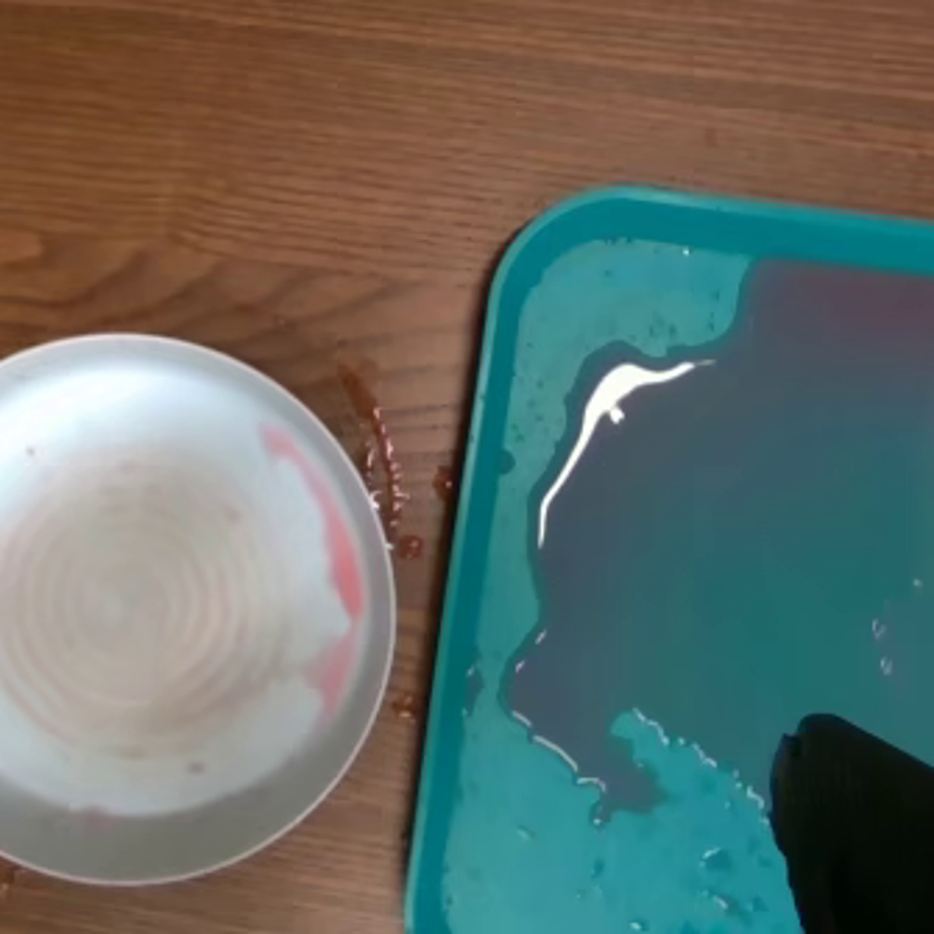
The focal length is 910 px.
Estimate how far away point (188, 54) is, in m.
0.341
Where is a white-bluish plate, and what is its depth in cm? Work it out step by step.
Location: (124, 581)
Edges: (0, 362), (246, 853)
Span in pixels = sqrt((246 - 0)^2 + (853 - 362)^2) = 549 px
True span: about 18.7 cm
Distance from the camera = focal length * true span / span in pixels = 910 * 18.7 / 549 = 31.0 cm
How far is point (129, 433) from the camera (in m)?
0.323
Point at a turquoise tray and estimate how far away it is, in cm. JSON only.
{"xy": [874, 525], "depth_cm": 32.3}
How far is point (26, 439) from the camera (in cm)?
32.3
